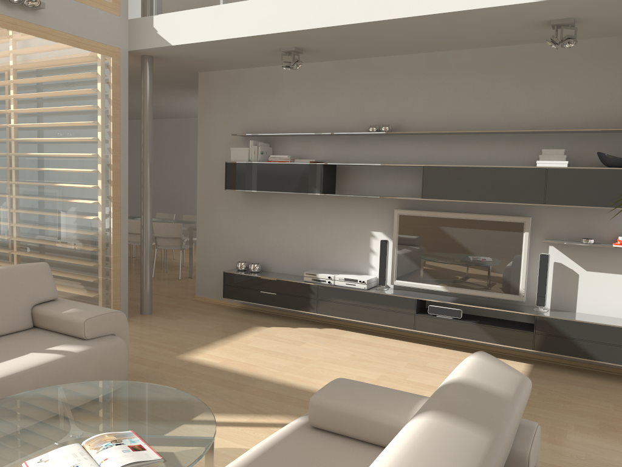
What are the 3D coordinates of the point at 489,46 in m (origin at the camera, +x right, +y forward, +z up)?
(1.56, 4.69, 1.63)

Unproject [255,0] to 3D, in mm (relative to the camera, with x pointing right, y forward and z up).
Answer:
(-471, 4569, 1976)

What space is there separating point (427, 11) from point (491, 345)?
2909mm

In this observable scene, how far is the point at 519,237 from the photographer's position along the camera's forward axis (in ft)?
15.2

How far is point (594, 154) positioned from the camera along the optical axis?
4386 mm

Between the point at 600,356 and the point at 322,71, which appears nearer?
the point at 600,356

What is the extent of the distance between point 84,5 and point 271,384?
372 cm

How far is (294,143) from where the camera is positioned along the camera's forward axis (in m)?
5.75

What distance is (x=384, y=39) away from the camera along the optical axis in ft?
15.0

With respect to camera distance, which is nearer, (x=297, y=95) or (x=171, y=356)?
(x=171, y=356)

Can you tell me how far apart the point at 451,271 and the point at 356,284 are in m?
0.90

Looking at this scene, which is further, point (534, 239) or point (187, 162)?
point (187, 162)

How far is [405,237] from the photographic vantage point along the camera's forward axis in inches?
202

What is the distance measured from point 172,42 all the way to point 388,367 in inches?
139

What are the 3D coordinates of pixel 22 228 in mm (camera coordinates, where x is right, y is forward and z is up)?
(-2412, 4508, 43)

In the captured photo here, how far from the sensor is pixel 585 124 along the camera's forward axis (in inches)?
173

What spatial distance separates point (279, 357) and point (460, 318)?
1652mm

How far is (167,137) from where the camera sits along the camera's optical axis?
38.2ft

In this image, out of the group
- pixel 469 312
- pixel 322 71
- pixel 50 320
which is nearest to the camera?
pixel 50 320

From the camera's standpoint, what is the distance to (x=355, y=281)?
5220mm

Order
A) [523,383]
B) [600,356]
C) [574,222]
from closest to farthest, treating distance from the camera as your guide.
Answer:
[523,383], [600,356], [574,222]

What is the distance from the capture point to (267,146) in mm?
5817

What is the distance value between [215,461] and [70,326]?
1.37 m
